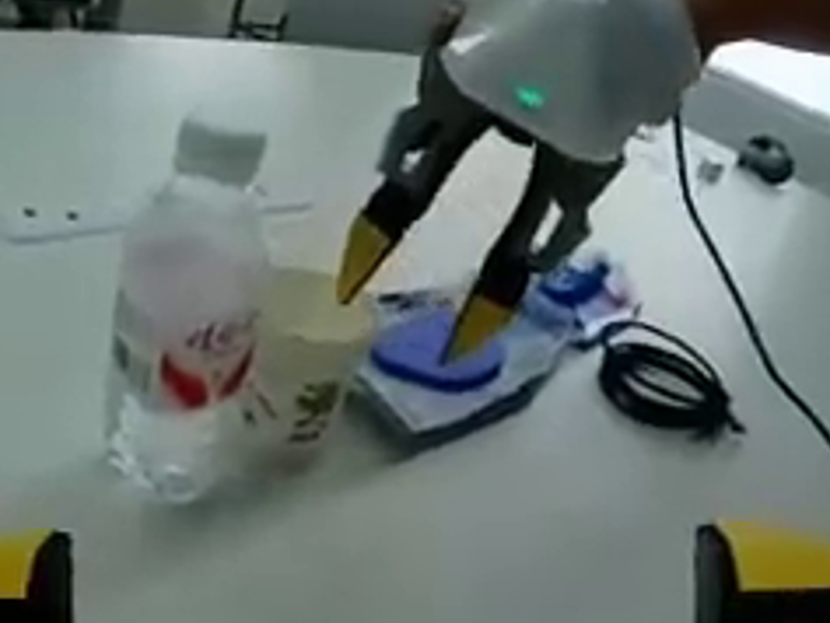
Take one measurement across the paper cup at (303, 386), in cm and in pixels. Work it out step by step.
Real size ≈ 9.6 cm
Edges: (287, 460), (328, 275)
Size in pixels = √((328 - 287)² + (460 - 275)²) = 189 px
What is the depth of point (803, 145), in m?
2.152
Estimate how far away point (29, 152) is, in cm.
60.6
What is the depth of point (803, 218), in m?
1.329
